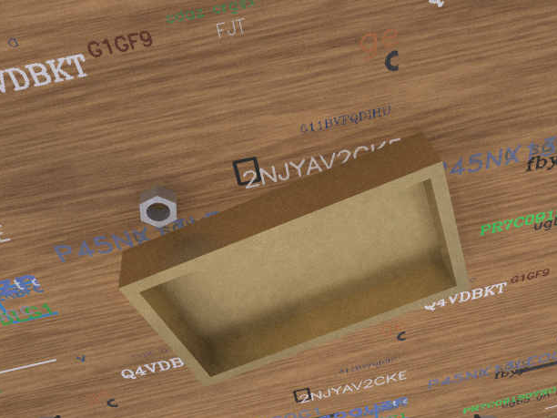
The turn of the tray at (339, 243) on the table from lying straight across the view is 21°.
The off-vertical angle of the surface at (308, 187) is 0°.
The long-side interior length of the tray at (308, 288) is 5.6 inches.
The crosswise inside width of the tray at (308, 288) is 3.0 inches.
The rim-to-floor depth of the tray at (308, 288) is 0.8 inches.
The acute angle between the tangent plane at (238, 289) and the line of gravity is 90°.
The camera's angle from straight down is 38°.
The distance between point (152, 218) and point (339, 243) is 3.7 inches.
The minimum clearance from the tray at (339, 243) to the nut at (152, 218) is 0.4 inches.
